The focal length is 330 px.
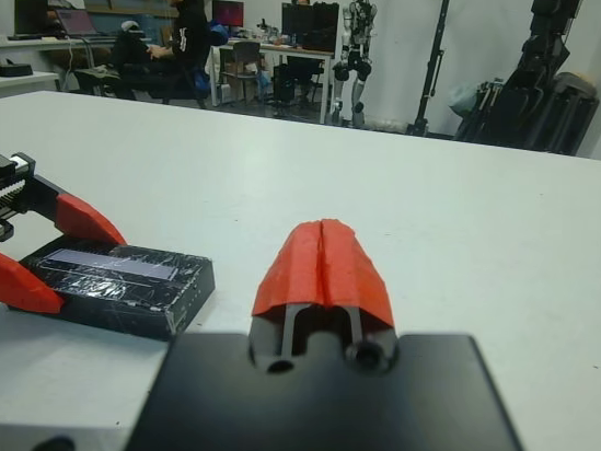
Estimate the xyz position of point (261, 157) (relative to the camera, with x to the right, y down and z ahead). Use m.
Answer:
(-0.055, -0.095, 0.477)

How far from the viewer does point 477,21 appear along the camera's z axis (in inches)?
116.16

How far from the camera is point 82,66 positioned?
277.3cm

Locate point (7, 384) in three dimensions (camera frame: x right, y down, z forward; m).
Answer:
(-0.148, 0.080, 0.161)

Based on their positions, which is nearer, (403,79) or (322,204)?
(322,204)

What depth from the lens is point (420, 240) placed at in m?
0.303

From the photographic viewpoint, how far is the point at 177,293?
0.192 m

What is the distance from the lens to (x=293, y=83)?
3472 millimetres

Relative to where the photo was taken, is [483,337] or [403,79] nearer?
[483,337]

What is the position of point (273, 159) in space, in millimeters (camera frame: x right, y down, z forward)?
(-38, -92, 475)

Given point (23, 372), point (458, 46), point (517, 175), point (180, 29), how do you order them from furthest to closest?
point (458, 46) → point (180, 29) → point (517, 175) → point (23, 372)

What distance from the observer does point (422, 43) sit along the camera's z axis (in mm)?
3144

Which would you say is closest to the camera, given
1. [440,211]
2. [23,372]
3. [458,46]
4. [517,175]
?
[23,372]

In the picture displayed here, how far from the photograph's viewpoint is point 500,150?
57.6 centimetres

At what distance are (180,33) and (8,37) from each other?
120.1cm

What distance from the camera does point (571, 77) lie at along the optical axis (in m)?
2.657

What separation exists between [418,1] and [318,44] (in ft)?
3.113

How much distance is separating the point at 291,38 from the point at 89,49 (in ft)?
5.474

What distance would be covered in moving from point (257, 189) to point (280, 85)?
130.58 inches

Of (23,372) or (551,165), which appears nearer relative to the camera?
(23,372)

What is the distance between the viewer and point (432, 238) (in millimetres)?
309

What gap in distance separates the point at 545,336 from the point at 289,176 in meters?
0.313

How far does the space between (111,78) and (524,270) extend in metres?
2.686
